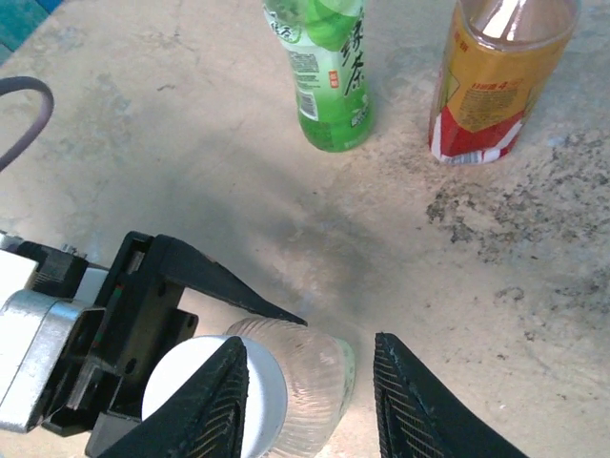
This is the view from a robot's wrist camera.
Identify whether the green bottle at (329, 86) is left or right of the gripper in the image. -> Right for the green bottle at (329, 86).
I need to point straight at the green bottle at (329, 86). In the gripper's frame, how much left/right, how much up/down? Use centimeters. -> It's 1.3 centimeters right and 3.8 centimeters up.
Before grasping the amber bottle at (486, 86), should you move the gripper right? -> Yes
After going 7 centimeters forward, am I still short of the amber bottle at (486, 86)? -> Yes
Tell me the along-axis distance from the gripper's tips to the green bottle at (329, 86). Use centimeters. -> 21.9 centimeters more.
